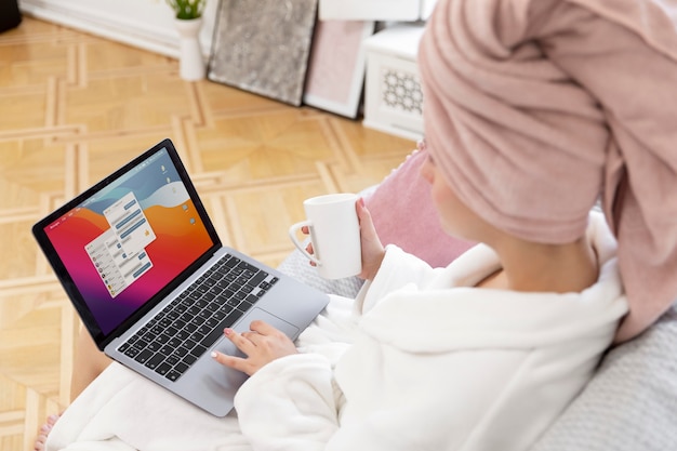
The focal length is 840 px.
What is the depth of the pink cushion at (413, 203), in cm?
173.9
